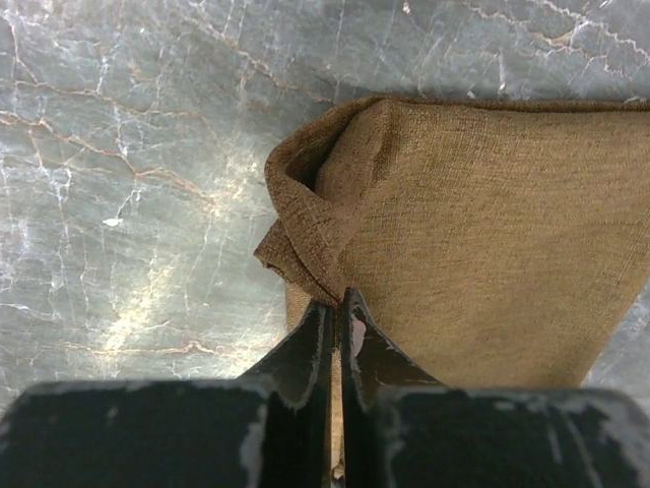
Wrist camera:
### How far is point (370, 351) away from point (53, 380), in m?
0.213 m

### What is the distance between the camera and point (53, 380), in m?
0.233 m

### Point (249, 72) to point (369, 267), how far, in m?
0.097 m

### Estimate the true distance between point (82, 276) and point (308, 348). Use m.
0.142 m

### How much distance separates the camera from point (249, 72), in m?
0.150 m

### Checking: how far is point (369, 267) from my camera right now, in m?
0.200 m

